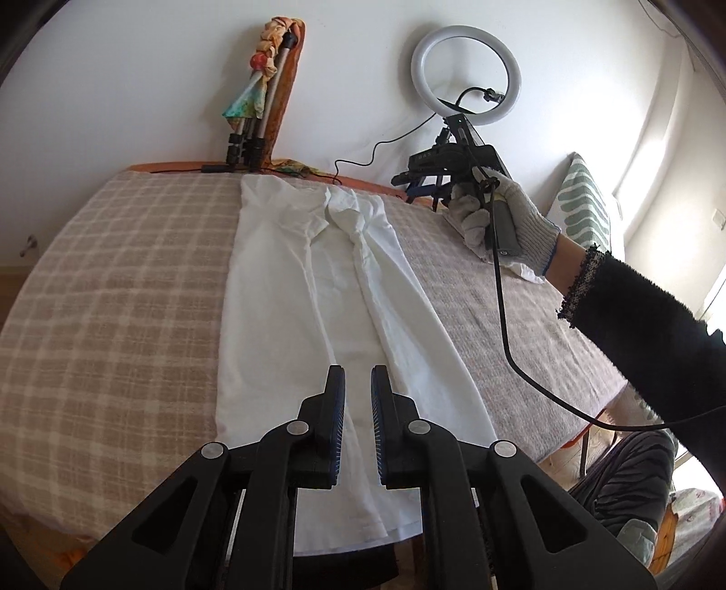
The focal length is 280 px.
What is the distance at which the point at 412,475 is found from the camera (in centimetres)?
6.6

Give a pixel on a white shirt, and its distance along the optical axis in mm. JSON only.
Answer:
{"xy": [318, 318], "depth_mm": 261}

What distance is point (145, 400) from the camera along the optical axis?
15.3 cm

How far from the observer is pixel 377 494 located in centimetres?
16.0

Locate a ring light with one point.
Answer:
(468, 73)

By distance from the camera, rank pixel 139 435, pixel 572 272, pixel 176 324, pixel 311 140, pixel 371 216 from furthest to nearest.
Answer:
pixel 311 140 > pixel 371 216 > pixel 572 272 > pixel 176 324 > pixel 139 435

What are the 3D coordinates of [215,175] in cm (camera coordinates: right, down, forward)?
(-26.9, -23.7, 43.9)

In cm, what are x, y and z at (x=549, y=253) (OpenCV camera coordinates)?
(21.4, -5.4, 25.6)

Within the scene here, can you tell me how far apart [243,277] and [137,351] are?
0.425ft

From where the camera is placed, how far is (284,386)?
19.9cm

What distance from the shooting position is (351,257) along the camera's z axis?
1.164 feet

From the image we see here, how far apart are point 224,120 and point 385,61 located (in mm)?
365

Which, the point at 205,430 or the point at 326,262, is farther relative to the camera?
the point at 326,262

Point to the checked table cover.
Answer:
[114,295]

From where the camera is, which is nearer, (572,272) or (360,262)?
(572,272)

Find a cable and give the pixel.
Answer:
(502, 318)

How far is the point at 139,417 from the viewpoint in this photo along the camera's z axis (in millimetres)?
142

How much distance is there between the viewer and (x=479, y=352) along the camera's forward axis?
30.7 centimetres

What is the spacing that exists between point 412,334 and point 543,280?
437mm

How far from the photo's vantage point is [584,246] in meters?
0.701

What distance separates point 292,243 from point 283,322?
12.8 centimetres
